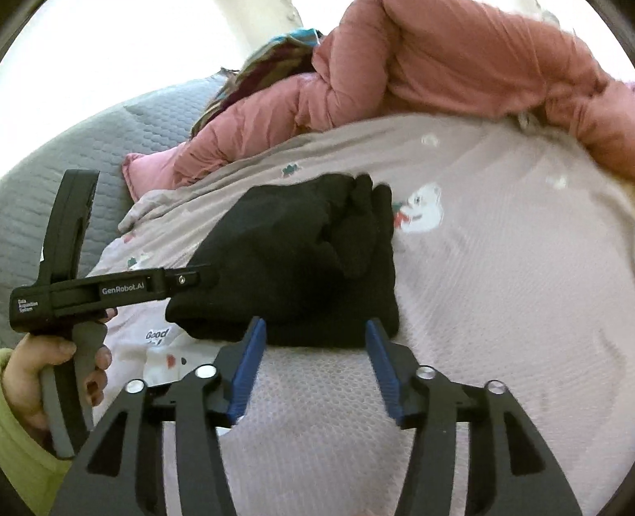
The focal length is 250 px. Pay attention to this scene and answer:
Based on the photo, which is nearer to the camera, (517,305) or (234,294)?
(517,305)

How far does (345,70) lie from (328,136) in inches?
6.40

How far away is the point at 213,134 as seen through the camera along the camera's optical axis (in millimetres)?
580

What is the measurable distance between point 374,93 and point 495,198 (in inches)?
15.01

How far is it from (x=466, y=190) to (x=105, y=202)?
1.090 metres

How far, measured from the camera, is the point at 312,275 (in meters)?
0.167

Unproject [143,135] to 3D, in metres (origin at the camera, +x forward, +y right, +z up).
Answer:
(0.856, -0.805, 0.574)

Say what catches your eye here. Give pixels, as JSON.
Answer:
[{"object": "grey quilted mattress", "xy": [52, 157]}]

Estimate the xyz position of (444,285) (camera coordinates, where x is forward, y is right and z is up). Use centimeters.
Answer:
(17.8, 10.0, -2.1)

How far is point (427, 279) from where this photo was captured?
19.0 cm

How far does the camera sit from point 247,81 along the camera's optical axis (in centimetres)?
56.7

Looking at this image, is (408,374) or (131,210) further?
(131,210)

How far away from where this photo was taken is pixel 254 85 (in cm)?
57.7

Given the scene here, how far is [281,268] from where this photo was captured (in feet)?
0.623

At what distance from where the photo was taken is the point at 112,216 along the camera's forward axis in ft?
2.341

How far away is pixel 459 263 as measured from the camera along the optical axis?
187mm

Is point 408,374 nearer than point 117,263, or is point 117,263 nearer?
point 408,374

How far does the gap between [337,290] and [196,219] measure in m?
0.430
